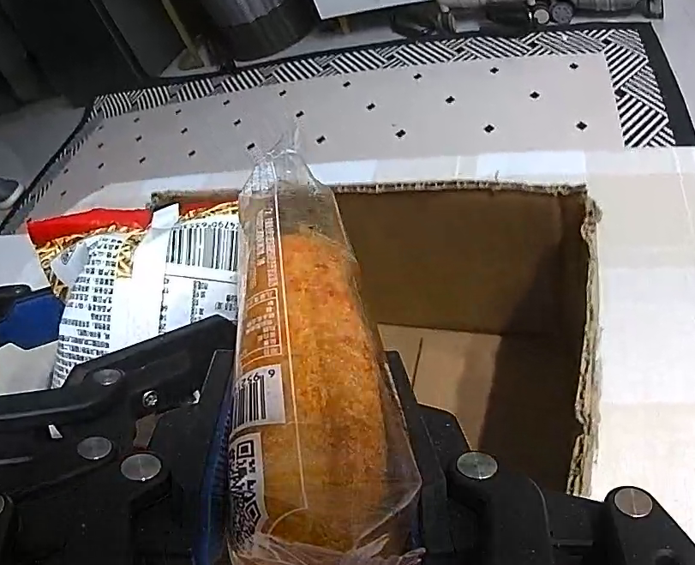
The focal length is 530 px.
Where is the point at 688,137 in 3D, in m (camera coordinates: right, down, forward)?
(0.691, -0.270, 0.863)

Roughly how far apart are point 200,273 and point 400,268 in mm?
103

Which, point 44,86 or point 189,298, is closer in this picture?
point 189,298

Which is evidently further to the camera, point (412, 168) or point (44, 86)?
point (44, 86)

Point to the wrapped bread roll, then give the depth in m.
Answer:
[315, 383], 0.088 m

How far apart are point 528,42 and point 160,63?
1361mm

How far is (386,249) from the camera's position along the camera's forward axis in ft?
0.71

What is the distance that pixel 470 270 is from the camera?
0.21 metres

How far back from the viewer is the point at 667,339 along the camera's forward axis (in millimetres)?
223

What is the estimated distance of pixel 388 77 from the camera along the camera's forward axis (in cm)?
131.7

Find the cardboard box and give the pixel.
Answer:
(581, 332)

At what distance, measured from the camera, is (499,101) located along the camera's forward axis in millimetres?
1110

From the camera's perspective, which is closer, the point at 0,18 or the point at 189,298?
the point at 189,298

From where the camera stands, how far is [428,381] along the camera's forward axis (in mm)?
243

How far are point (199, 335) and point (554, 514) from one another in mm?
95

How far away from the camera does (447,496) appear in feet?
0.25

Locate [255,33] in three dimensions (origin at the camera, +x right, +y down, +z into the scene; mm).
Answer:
(-293, -821, 1578)

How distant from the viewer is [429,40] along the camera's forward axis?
1380mm

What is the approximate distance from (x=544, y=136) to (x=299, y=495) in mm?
1060
